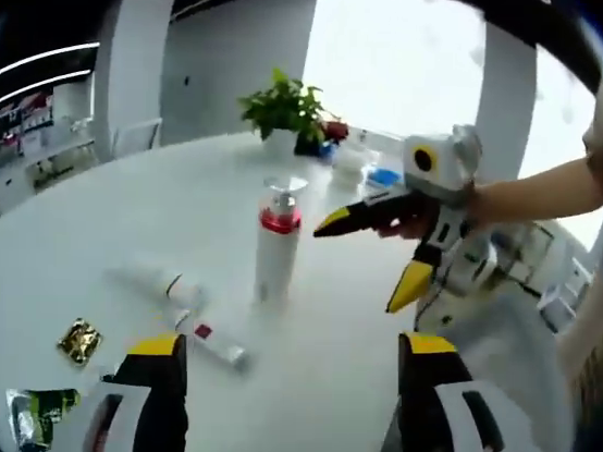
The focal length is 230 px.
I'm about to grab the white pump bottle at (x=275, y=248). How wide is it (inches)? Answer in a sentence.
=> For the white pump bottle at (x=275, y=248), the width is 1.7 inches.
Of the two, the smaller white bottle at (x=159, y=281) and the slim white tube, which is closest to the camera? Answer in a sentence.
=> Weighing the smaller white bottle at (x=159, y=281) against the slim white tube for camera distance, the nearer is the slim white tube.
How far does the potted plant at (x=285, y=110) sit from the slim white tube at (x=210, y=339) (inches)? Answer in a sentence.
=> Going straight from the slim white tube to the potted plant covers 33.8 inches.
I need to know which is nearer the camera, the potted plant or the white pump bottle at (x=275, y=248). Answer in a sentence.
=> Out of the potted plant and the white pump bottle at (x=275, y=248), closest to the camera is the white pump bottle.
